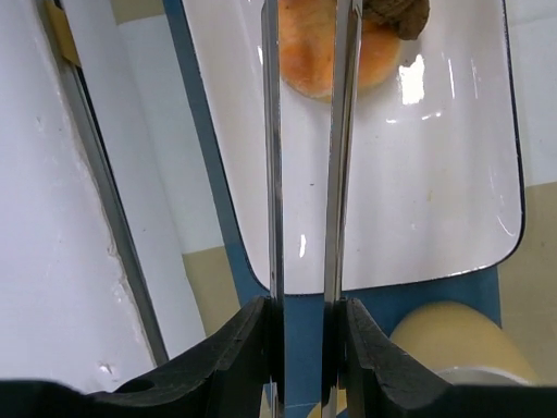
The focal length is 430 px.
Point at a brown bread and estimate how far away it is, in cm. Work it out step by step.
Location: (399, 11)
Edge pixels: (366, 17), (428, 17)
Apparent span = 428 - 366 = 62 px
Real span ≈ 2.9 cm
Distance = focal length × real span / apparent span = 430 × 2.9 / 62 = 20.1 cm
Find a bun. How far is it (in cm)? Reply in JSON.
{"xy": [319, 50], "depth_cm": 19.8}
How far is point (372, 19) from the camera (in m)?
0.191
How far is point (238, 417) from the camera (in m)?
0.100
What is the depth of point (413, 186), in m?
0.237
